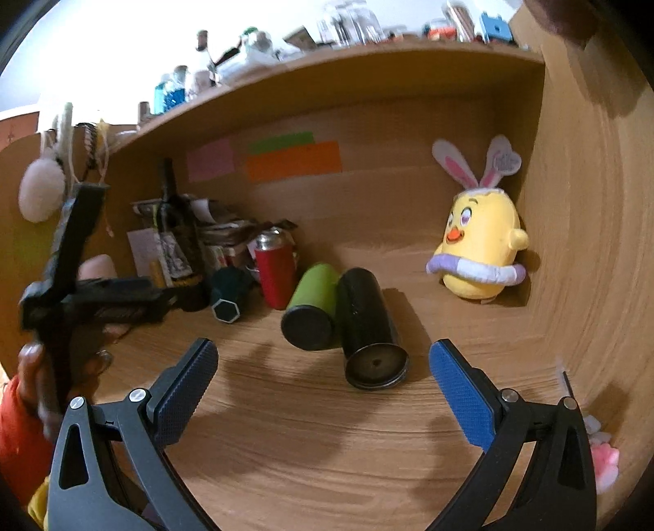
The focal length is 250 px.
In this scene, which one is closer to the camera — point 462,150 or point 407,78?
point 407,78

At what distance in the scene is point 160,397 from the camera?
0.211 ft

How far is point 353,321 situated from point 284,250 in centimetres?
18.6

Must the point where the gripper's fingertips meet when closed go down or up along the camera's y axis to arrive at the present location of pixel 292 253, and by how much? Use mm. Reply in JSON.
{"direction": "up", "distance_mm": 67}

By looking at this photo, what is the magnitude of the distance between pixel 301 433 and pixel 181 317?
34.9 centimetres

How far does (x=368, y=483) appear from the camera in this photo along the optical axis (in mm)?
138

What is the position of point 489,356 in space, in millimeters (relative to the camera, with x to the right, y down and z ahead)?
(197, 100, 238)

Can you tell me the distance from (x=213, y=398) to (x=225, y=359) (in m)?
0.075

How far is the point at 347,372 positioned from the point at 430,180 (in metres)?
0.381

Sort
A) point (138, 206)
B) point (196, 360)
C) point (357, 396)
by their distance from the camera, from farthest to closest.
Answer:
point (138, 206), point (357, 396), point (196, 360)

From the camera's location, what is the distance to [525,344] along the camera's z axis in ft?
0.767

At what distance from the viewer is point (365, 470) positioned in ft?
0.491

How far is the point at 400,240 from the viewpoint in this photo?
489mm

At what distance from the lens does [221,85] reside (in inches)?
9.59

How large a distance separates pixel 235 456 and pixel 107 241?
0.509 metres

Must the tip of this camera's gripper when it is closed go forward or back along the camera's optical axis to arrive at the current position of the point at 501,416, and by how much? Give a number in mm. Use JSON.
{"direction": "back", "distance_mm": 74}

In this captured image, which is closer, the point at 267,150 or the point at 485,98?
the point at 485,98

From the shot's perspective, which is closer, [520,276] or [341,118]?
[520,276]

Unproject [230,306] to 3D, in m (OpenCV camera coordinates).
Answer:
(-0.145, 0.055, 0.379)

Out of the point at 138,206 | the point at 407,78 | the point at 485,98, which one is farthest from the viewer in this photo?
the point at 138,206

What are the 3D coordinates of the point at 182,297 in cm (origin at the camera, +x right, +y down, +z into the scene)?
(-27.0, 4.9, 43.3)

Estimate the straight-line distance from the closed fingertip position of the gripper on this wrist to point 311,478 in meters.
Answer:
0.127

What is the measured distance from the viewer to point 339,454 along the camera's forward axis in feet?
0.552

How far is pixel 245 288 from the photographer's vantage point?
431mm

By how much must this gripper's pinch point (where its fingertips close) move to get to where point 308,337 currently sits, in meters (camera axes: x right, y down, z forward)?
(-0.018, 0.044, 0.174)

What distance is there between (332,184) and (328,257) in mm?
155

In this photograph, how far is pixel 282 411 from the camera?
22.1 centimetres
